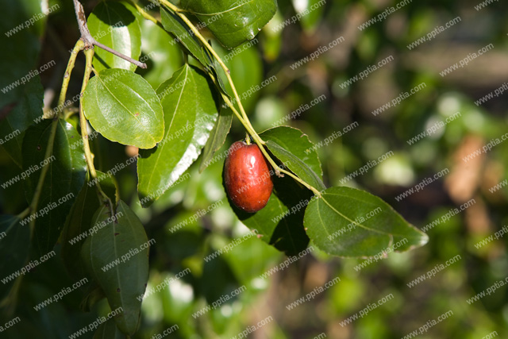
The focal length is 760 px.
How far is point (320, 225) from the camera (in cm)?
26.2
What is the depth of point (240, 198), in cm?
27.3
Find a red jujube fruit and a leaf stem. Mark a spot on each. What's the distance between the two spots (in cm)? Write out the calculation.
Red jujube fruit: at (248, 177), depth ~ 26.9 cm
Leaf stem: at (86, 133), depth ~ 25.5 cm
Offset across the image ~ 5.6 cm
Depth offset = 26.9 - 25.5 = 1.4 cm
Total distance = sqrt(offset across the image**2 + depth offset**2) = sqrt(5.6**2 + 1.4**2) = 5.8 cm
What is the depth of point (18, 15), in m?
0.25
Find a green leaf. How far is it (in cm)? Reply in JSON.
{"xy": [178, 131], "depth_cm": 28.0}
